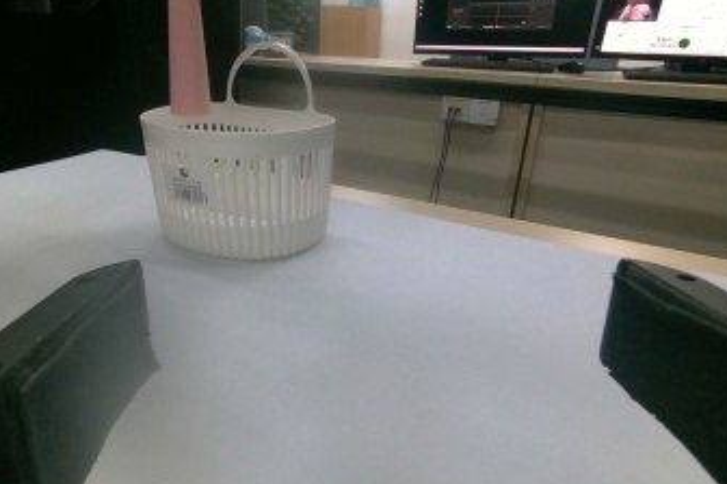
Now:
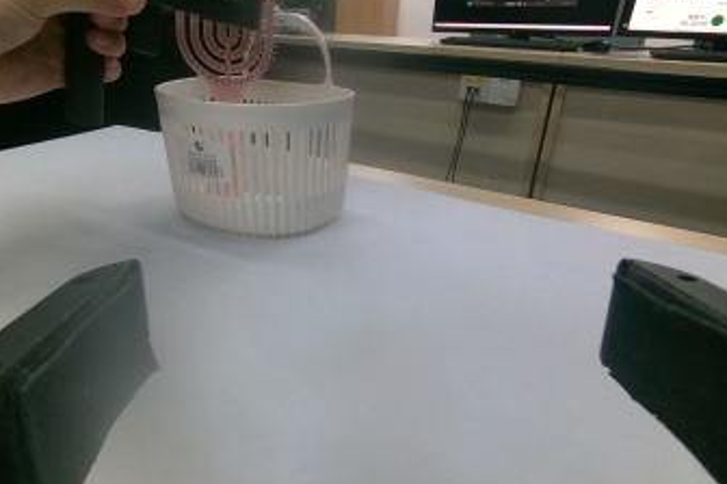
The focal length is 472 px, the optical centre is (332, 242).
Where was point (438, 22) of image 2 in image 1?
[419, 44]
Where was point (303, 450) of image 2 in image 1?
[291, 480]
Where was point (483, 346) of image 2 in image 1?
[468, 368]
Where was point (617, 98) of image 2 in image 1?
[593, 117]
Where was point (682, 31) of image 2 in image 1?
[652, 53]
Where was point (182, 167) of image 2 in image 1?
[167, 193]
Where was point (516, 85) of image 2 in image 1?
[495, 105]
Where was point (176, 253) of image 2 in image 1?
[161, 280]
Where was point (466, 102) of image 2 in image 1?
[447, 122]
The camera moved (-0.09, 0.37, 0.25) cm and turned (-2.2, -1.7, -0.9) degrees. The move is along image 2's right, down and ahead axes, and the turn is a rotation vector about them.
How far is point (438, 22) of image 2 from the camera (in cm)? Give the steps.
In image 1: (419, 44)
Lens distortion: small
Corrected for the turn = (419, 44) rotated by (2.2, 1.7, 0.9) degrees = (439, 23)
Parallax in x = 439 - 438 = 1 px, too small to triangulate
Depth ≈ 177.9 cm
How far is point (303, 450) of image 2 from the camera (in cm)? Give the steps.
In image 1: (291, 480)
Lens distortion: small
Corrected for the turn = (291, 480) rotated by (2.2, 1.7, 0.9) degrees = (302, 457)
Parallax in y = 457 - 450 = 7 px, too small to triangulate
Depth ≈ 19.0 cm
